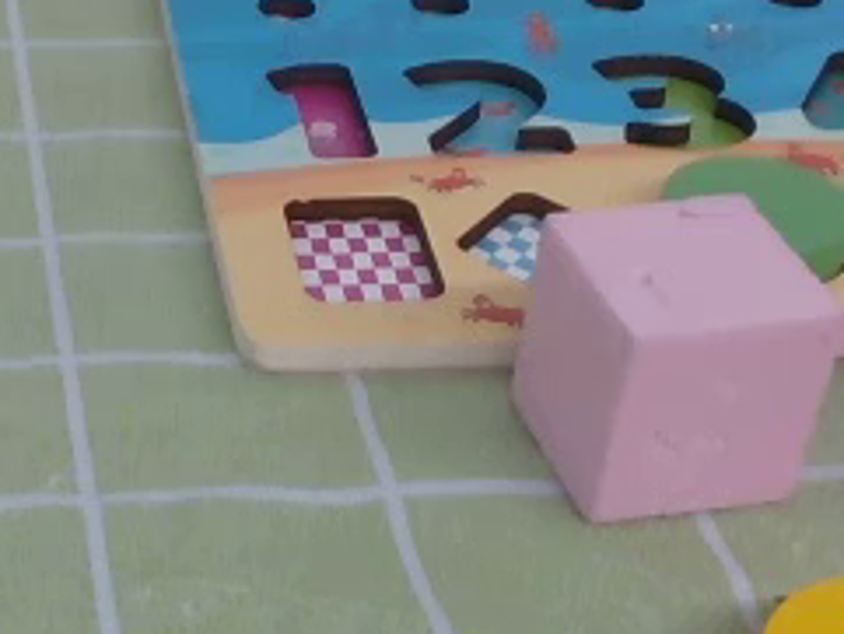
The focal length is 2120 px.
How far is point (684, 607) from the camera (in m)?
0.317
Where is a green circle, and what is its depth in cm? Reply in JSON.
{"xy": [800, 201], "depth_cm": 38.7}
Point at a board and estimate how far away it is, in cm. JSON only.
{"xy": [411, 78], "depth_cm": 44.0}
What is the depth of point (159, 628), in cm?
31.0
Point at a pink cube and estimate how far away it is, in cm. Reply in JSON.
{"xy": [677, 359], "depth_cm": 31.2}
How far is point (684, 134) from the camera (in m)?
0.420
